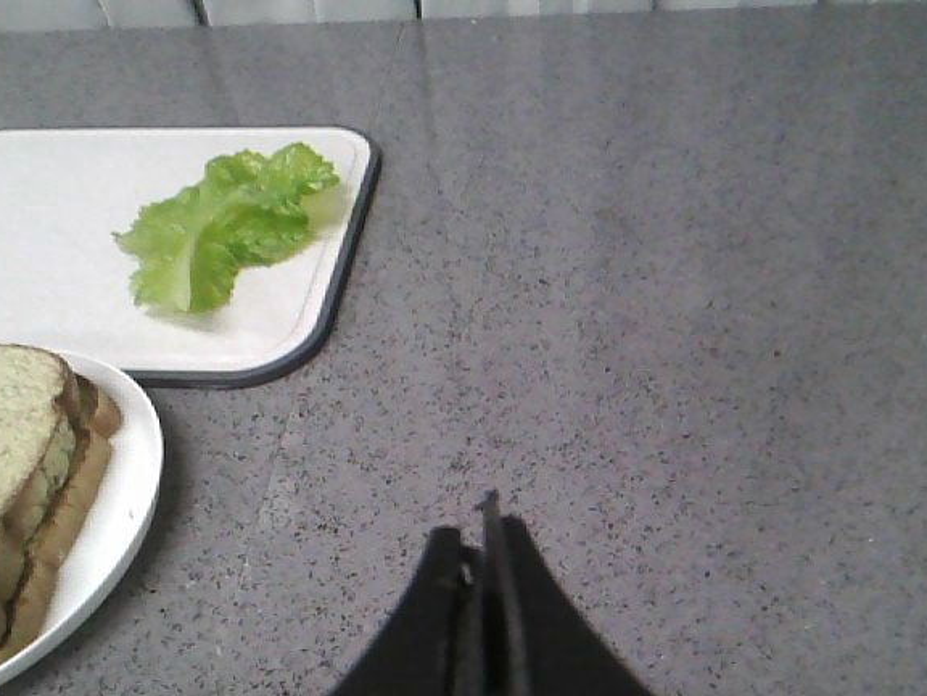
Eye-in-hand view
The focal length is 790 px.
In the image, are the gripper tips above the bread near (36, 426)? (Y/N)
N.

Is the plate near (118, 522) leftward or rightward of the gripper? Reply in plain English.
To bring the tool in line with the plate near (118, 522), nudge it left.

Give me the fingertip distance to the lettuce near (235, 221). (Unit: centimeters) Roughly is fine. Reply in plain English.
From the end effector fingertips to the lettuce near (235, 221) it is 39 centimeters.

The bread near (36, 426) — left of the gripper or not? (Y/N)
Y

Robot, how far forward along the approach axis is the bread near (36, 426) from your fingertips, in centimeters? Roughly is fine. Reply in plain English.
To be level with the bread near (36, 426), the gripper must still advance 21 centimeters.

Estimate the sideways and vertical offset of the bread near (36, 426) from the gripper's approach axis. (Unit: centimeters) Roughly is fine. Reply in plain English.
In the end effector's frame, pointing the fingers straight at the bread near (36, 426) calls for a shift of 19 centimeters left and 7 centimeters down.

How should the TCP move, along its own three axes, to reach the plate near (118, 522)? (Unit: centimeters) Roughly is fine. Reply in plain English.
In the end effector's own frame, reaching the plate near (118, 522) takes a move of 15 centimeters left, 11 centimeters down and 20 centimeters forward.

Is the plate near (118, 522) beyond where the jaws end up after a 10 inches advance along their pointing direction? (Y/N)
N

